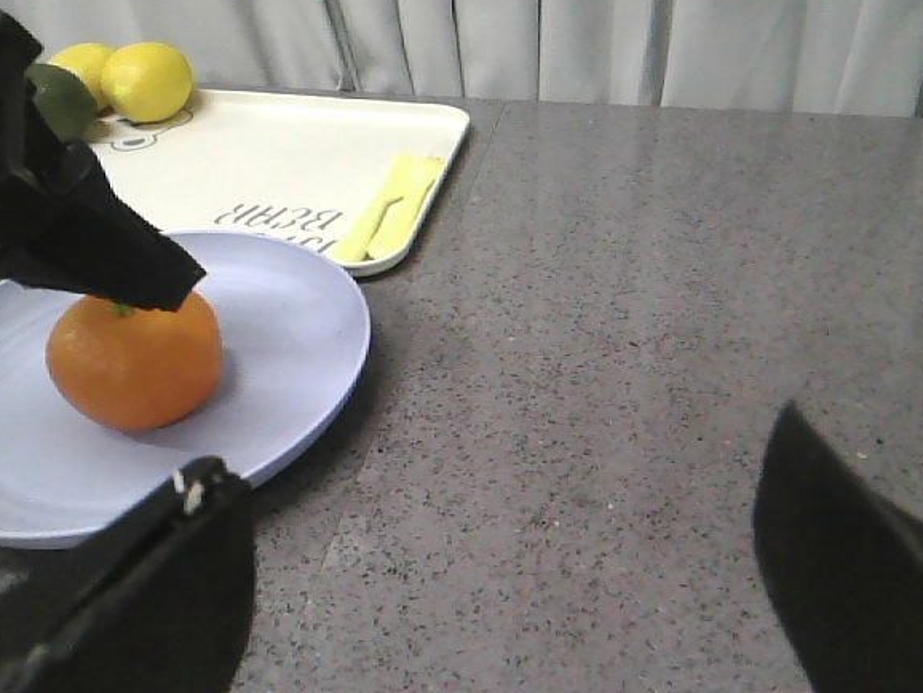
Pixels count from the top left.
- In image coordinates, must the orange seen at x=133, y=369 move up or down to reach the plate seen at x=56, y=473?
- Down.
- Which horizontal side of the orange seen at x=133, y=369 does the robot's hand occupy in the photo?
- Right.
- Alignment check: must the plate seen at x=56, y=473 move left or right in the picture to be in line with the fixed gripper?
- Right.
